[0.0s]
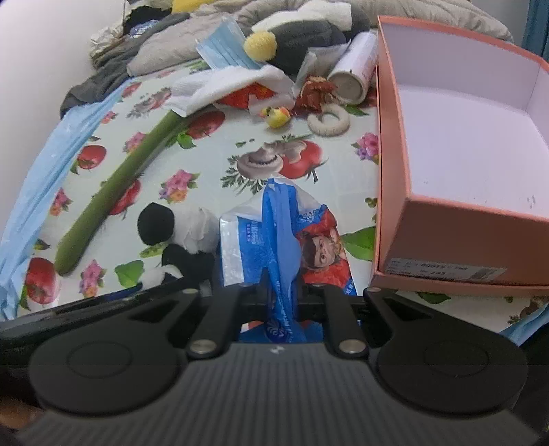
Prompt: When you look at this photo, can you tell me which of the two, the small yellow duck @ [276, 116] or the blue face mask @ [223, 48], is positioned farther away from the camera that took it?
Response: The blue face mask

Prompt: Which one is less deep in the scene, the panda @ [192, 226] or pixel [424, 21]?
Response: The panda @ [192, 226]

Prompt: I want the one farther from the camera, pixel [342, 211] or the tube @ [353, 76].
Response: The tube @ [353, 76]

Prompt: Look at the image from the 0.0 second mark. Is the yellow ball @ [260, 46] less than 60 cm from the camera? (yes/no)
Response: Yes

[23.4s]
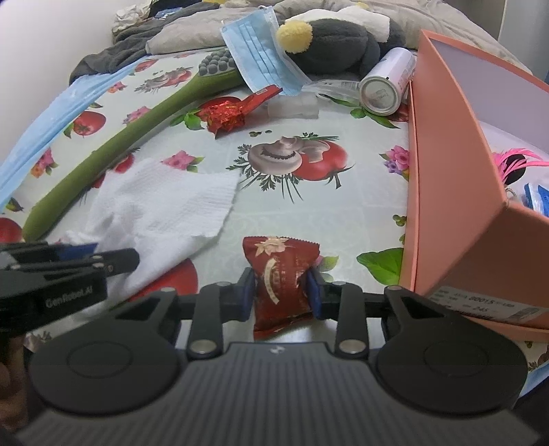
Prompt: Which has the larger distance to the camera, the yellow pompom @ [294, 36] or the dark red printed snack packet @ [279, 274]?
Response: The yellow pompom

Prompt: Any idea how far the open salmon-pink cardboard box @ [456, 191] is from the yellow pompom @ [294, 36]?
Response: About 29.7 cm

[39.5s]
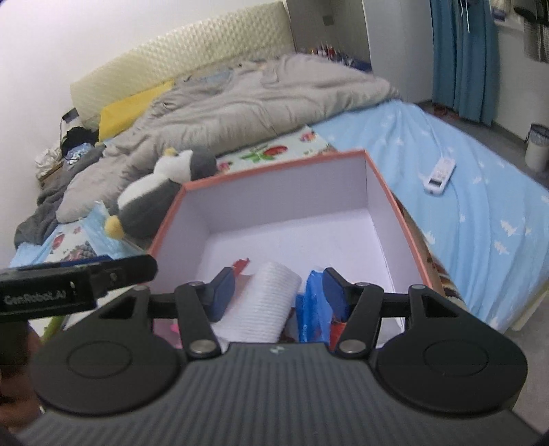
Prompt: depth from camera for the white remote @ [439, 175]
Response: About 43.2 cm

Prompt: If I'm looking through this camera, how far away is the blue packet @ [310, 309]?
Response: About 25.0 cm

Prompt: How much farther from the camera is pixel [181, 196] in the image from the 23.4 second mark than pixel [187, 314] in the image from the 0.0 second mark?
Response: 15.6 cm

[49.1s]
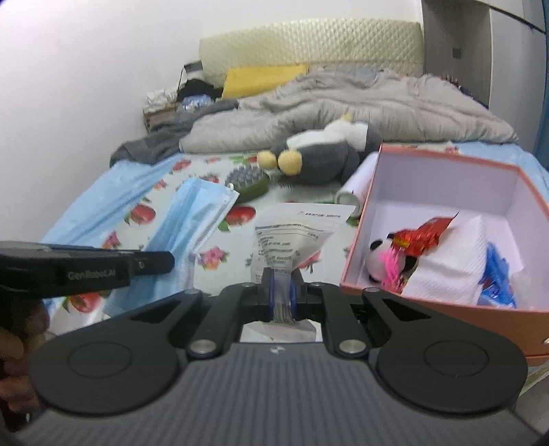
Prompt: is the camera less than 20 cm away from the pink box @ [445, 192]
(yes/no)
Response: No

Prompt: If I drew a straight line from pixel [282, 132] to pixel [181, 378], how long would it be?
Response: About 75.8 cm

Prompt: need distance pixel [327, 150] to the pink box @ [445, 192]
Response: About 25.9 cm

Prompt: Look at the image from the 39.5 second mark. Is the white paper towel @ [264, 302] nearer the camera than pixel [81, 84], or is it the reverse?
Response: The white paper towel @ [264, 302]

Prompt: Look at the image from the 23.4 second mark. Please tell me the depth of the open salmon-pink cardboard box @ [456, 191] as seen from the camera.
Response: About 10.3 cm

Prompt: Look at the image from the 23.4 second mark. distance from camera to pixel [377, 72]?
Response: About 28.0 cm

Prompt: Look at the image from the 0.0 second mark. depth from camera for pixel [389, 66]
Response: About 16.8 cm

